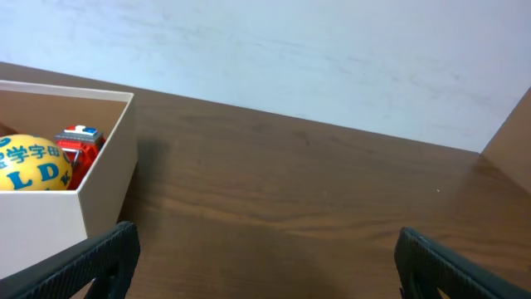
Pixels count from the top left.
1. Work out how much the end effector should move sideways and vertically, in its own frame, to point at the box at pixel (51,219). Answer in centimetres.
15.1 cm left; 5.3 cm down
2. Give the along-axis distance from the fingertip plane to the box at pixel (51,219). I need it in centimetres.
7.8 cm
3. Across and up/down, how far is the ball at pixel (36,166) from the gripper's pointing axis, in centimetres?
17.4 cm left; 2.6 cm down
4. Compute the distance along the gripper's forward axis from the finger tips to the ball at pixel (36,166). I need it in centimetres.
10.6 cm
